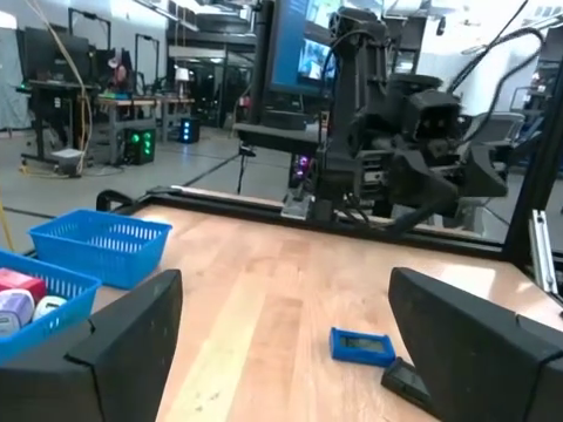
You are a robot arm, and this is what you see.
distance from camera to the spot at pixel [217, 318] in cm? Leave out the unit. 42.6
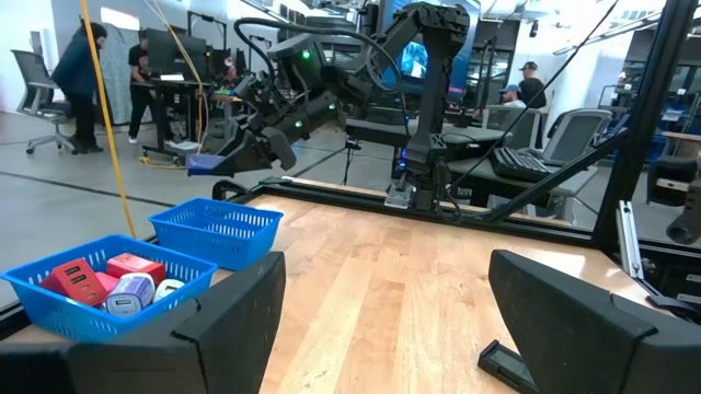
distance from camera to the spot at pixel [561, 97] in cm? Leave out the unit. 381.9
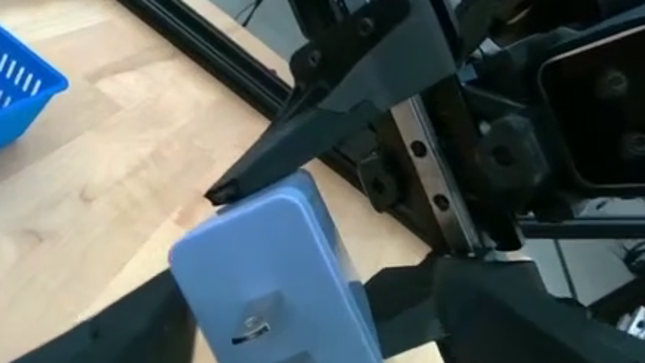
distance from camera to the spot at pixel [477, 288] in cm? Leave out the unit. 9.1
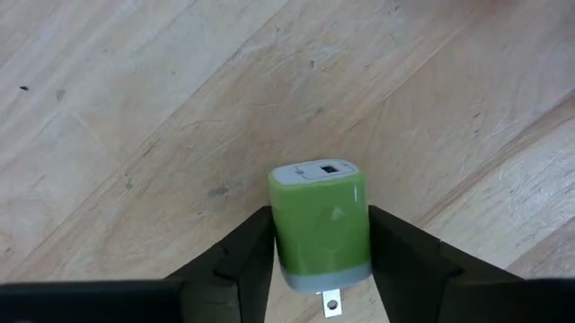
distance from camera to the spot at pixel [158, 202] in cm? Leave out the unit. 10.6
